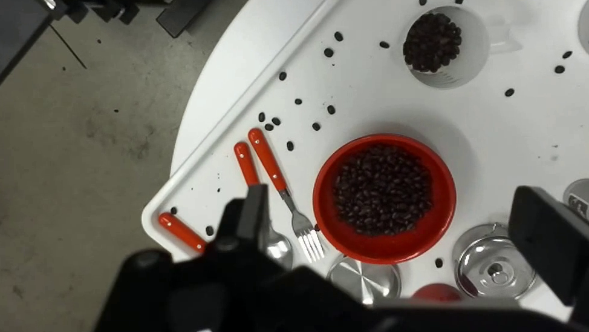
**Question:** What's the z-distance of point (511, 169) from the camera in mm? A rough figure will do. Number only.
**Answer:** 543

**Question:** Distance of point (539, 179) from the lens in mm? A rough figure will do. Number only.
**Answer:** 544

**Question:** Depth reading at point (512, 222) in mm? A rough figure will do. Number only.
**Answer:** 160

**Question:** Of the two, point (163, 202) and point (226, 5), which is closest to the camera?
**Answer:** point (163, 202)

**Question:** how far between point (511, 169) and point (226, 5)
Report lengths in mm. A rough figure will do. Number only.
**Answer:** 976

